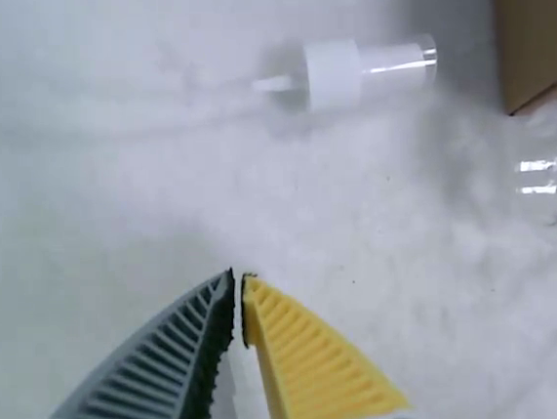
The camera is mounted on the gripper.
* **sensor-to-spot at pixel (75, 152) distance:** 17 centimeters
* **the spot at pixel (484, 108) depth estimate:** 15 centimeters
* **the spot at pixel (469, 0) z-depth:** 16 centimeters
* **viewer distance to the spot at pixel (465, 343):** 15 centimeters
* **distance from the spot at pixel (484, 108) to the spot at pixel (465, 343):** 8 centimeters
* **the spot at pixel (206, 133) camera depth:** 16 centimeters
